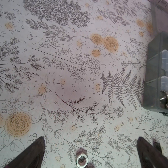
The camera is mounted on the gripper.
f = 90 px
You're trying to reach the silver nut at column 81, row 159. Move left or right? left
tcp to the silver nut at column 81, row 159 along the approach axis, how far
Use inches. Digits only. 1.7
Per the end effector's camera, does it need to go up or down to point at the silver nut at column 81, row 159? down
